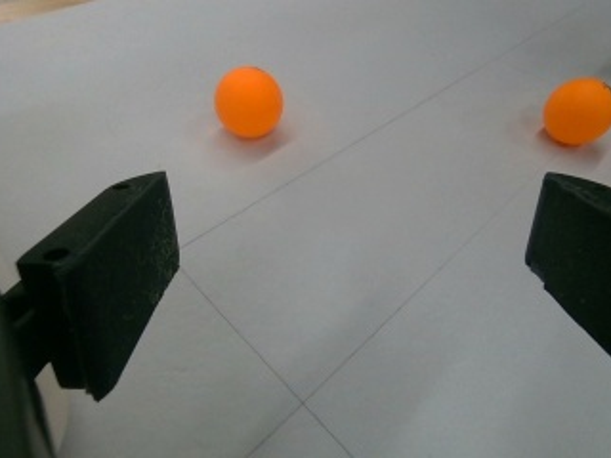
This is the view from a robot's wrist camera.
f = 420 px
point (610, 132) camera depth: 27.3 centimeters
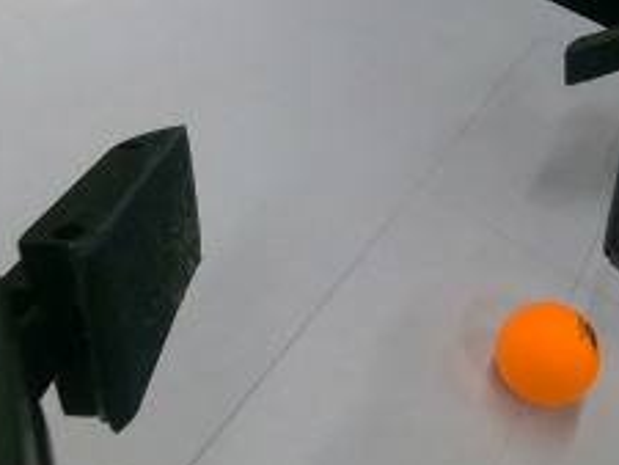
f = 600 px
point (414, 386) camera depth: 23.9 centimeters
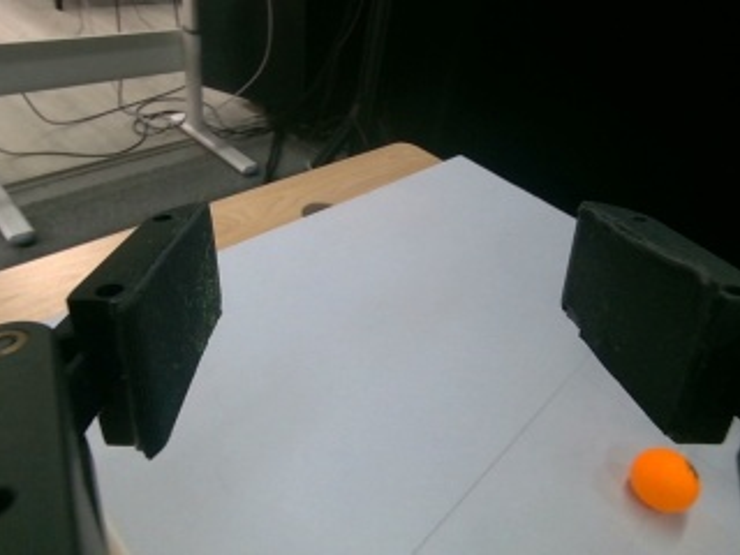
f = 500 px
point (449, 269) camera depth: 51.5 centimeters
